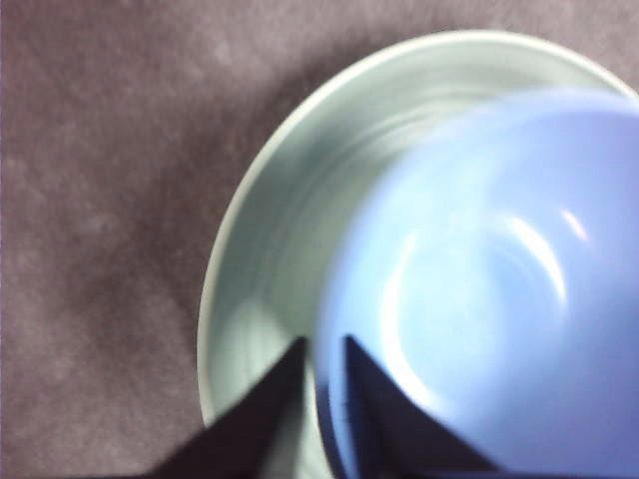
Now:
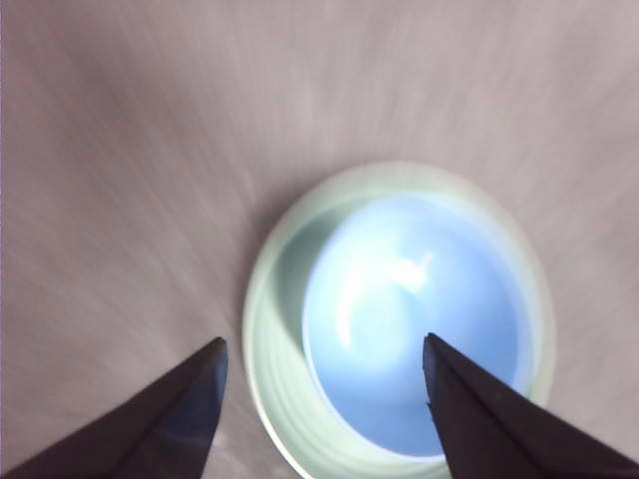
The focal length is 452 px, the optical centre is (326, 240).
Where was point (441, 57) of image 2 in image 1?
out of view
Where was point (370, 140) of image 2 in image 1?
out of view
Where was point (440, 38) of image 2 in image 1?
out of view
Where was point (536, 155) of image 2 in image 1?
out of view
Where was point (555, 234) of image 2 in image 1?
out of view
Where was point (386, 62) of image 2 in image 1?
out of view
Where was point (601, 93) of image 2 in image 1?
out of view
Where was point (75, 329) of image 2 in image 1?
out of view
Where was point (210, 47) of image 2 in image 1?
out of view
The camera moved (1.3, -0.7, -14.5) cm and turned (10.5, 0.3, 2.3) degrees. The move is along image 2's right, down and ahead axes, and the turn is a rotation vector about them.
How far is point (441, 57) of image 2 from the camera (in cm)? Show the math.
Match in image 1: out of view, so can't triangulate
Estimated depth ≈ 36.8 cm
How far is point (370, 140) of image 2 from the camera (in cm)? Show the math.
Match in image 1: out of view, so can't triangulate
Estimated depth ≈ 33.9 cm
